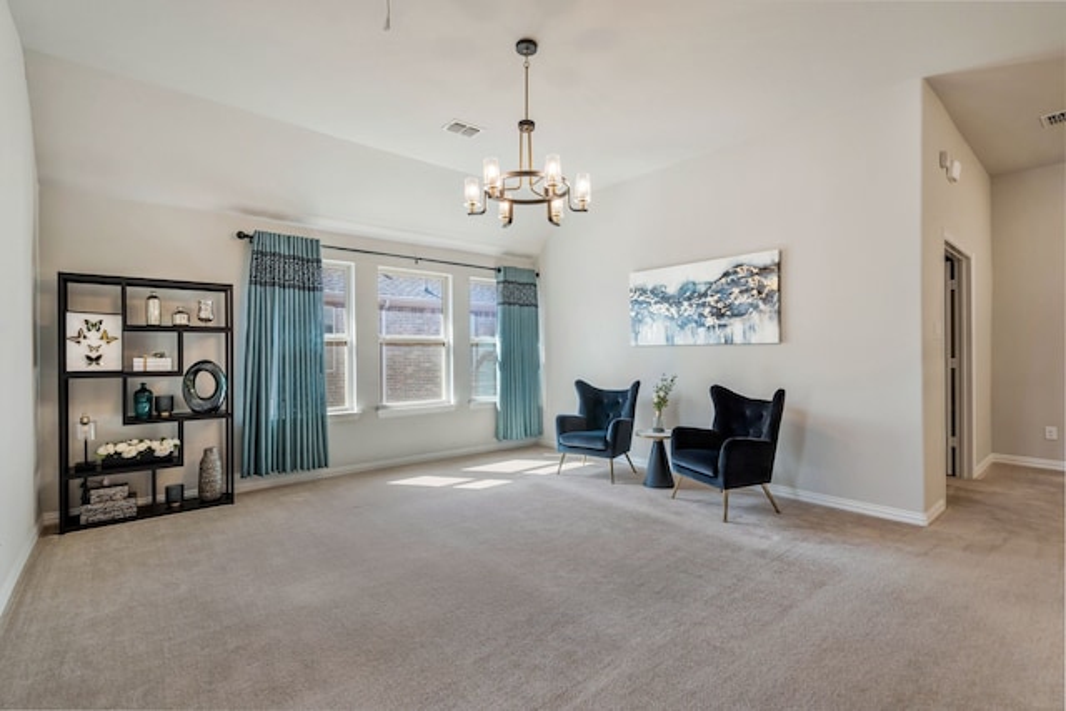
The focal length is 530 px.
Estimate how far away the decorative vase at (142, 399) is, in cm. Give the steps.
Endpoints: (143, 382), (143, 420)
Real span: about 29.9 cm
Apparent span = 420 - 382 = 38 px
Depth = focal length * real span / apparent span = 530 * 29.9 / 38 = 417.0 cm
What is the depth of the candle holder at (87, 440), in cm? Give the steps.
Endpoints: (86, 414), (86, 465)
Real span: about 38.2 cm
Apparent span = 465 - 414 = 51 px
Depth = focal length * real span / apparent span = 530 * 38.2 / 51 = 397.0 cm
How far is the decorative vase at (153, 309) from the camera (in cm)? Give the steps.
Endpoints: (153, 293), (153, 325)
Real span: about 25.7 cm
Apparent span = 325 - 293 = 32 px
Depth = focal length * real span / apparent span = 530 * 25.7 / 32 = 425.7 cm
